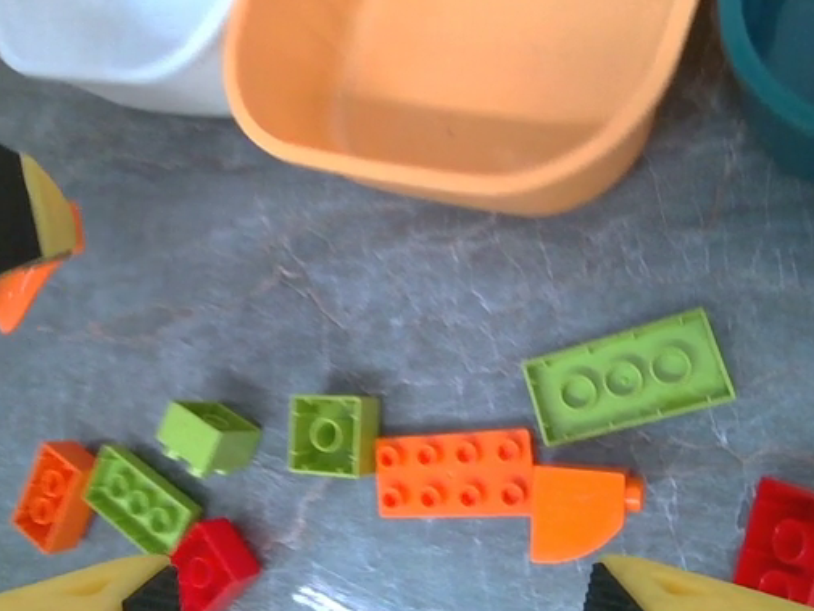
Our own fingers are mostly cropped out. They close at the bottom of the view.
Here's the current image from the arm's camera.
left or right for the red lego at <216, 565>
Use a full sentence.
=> Relative to the gripper, the red lego at <216, 565> is on the left.
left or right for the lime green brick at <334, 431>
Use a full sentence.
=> Relative to the gripper, the lime green brick at <334, 431> is on the left.
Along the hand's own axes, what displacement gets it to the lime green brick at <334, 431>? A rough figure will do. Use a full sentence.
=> Using the gripper's own axes, the move from the fingertips to the lime green brick at <334, 431> is 2 cm left, 7 cm down and 15 cm forward.
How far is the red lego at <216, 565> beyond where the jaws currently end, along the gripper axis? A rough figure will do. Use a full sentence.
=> The red lego at <216, 565> lies ahead of the gripper tips, along the gripper axis, by 14 cm.
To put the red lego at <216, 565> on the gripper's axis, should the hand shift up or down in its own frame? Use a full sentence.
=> In the gripper's frame, the vertical direction toward the red lego at <216, 565> is down.
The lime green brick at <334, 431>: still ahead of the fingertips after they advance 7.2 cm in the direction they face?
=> yep
